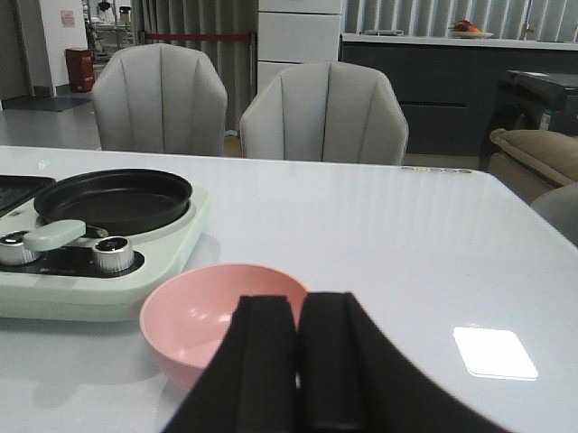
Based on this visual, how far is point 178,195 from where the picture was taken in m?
0.538

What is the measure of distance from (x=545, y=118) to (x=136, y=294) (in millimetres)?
1758

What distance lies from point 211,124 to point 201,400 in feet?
5.608

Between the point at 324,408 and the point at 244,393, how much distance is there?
0.014m

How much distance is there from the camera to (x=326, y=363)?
3.44 inches

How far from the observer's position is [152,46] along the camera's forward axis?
1.759m

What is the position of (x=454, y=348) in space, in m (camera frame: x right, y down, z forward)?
(0.149, 0.127, 0.398)

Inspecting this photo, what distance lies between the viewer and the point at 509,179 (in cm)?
151.3

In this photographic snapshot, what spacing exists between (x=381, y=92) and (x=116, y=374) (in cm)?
109.7

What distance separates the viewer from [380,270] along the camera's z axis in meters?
0.518

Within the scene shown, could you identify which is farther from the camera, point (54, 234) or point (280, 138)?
point (280, 138)

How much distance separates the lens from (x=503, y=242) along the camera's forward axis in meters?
0.599

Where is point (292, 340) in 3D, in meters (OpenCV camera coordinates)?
(0.001, 0.028, 0.094)

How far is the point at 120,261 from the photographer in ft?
1.252

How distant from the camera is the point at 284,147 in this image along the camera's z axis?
135.0cm

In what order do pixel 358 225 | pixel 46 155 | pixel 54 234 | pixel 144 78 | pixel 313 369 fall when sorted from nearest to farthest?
pixel 313 369 → pixel 54 234 → pixel 358 225 → pixel 46 155 → pixel 144 78

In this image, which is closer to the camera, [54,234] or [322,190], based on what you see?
[54,234]

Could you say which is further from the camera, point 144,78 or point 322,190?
point 144,78

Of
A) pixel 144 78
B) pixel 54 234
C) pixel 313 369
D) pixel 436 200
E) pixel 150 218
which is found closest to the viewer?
pixel 313 369

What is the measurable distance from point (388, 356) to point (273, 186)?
69.1cm

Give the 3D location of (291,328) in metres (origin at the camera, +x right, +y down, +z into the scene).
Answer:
(0.001, 0.027, 0.097)

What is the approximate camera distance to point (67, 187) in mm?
525
